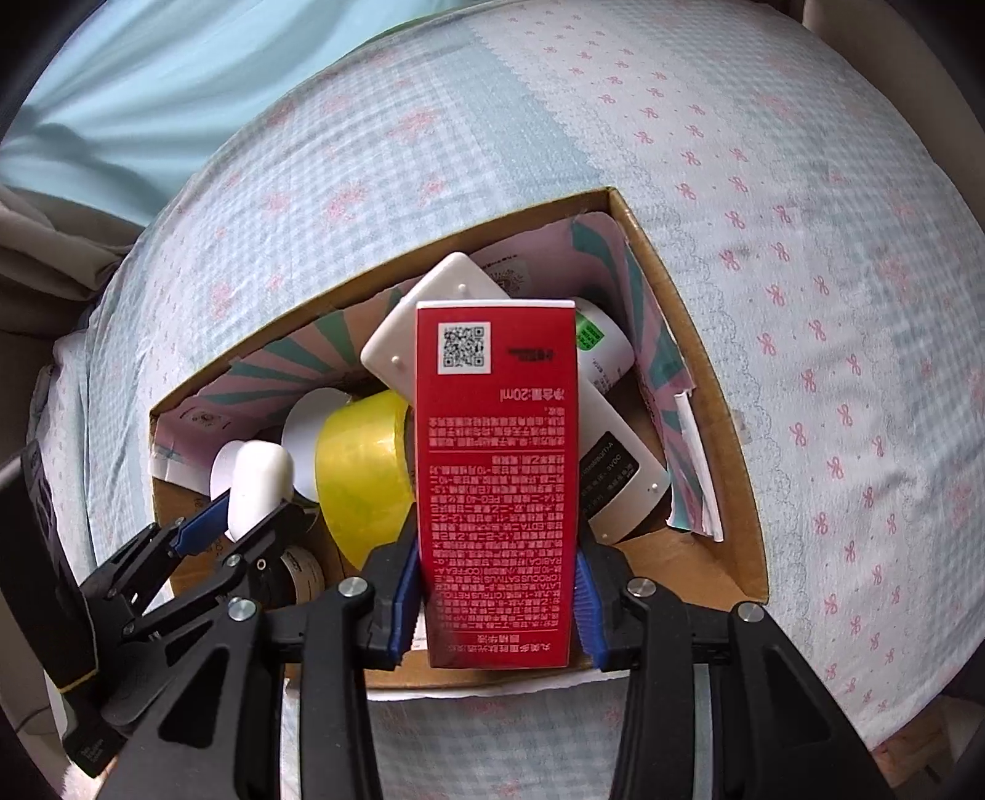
Q: How wide does the hand have to open to take the red carton?
A: 5.8 centimetres
B: 4.0 centimetres
C: 12.5 centimetres
D: 8.5 centimetres
A: B
